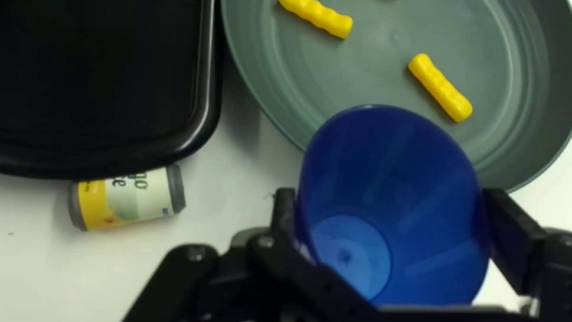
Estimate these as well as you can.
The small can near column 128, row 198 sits 215 mm from the camera.
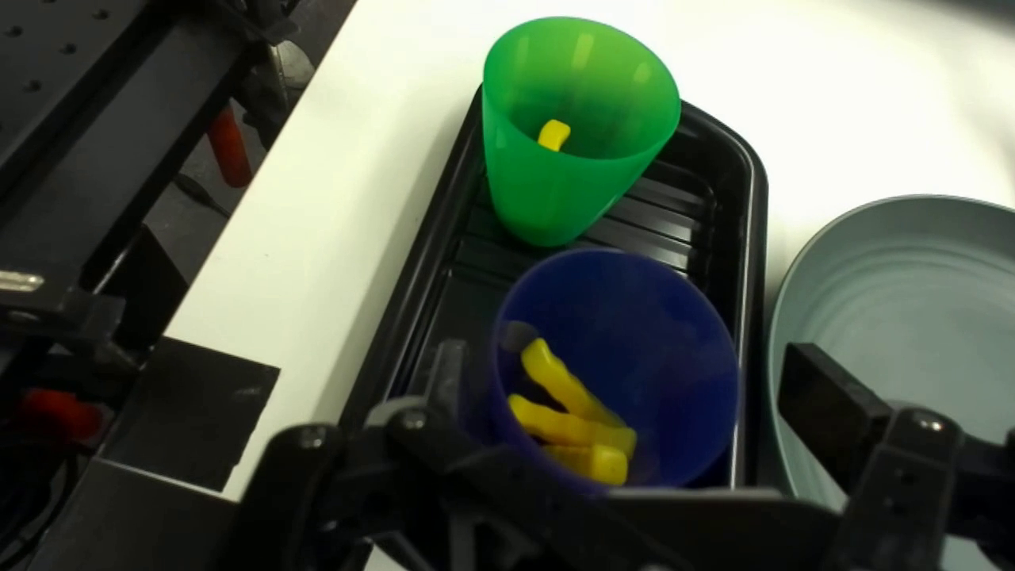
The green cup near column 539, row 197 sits 233 mm from the camera.
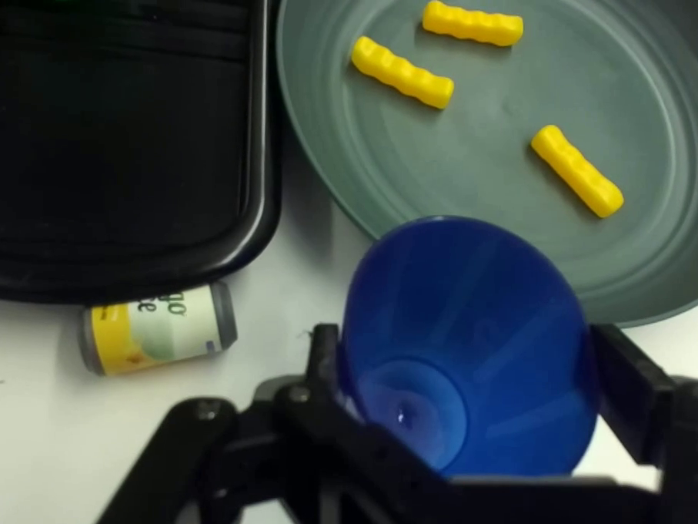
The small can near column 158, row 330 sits 203 mm from the camera.
